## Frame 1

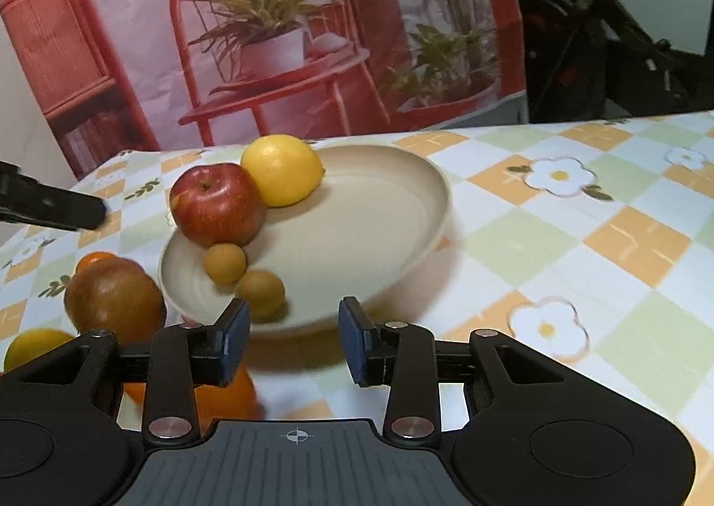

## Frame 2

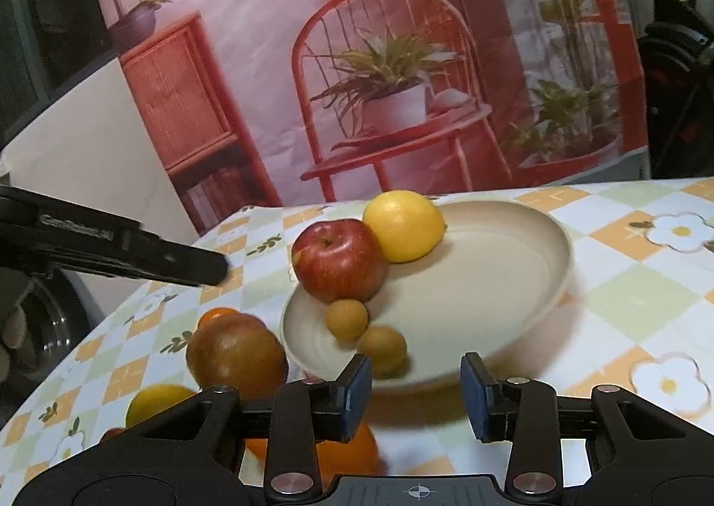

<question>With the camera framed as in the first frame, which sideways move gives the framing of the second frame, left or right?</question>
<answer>Left.</answer>
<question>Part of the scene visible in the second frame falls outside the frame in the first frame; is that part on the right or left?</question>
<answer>Left.</answer>
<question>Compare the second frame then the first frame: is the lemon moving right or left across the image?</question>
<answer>Left.</answer>
